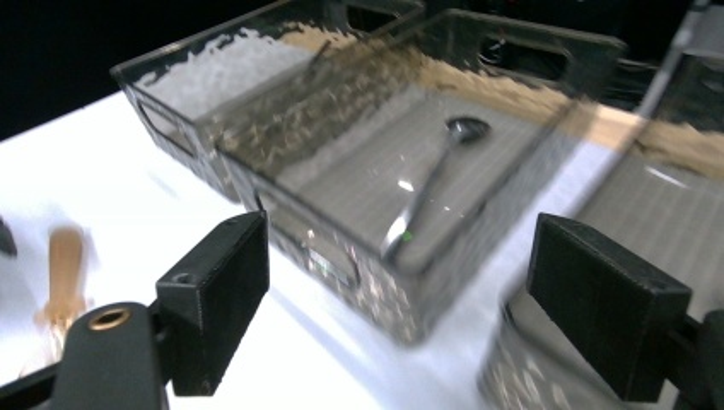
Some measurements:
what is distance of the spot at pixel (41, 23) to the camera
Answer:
608 millimeters
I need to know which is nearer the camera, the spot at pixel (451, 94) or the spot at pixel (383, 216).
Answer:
the spot at pixel (383, 216)
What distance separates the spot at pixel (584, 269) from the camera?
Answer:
78 millimeters
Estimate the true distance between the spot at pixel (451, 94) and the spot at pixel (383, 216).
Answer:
177 millimeters
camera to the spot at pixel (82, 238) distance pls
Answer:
290 millimeters
